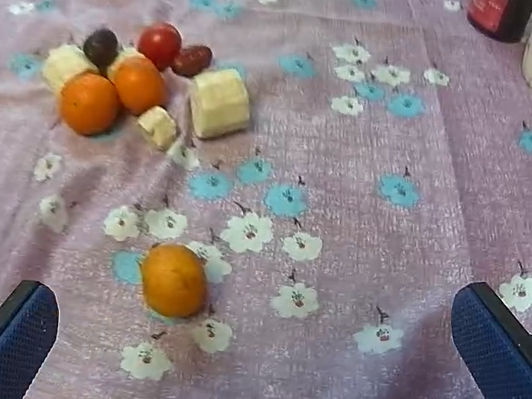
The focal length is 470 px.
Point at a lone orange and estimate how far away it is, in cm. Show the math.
Location: (174, 280)
Endpoints: (140, 284), (207, 278)
Apparent size = √((207 - 140)² + (284 - 278)²) = 67 px
Real size ≈ 2.8 cm
Distance = focal length × real size / apparent size = 470 × 2.8 / 67 = 19.6 cm
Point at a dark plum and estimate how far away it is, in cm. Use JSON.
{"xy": [102, 47], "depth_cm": 28.2}
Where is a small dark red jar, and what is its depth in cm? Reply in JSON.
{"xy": [504, 1], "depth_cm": 33.8}
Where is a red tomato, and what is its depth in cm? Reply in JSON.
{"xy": [160, 44], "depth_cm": 29.9}
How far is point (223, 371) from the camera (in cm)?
18.2
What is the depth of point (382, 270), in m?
0.217
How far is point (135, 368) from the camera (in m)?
0.181
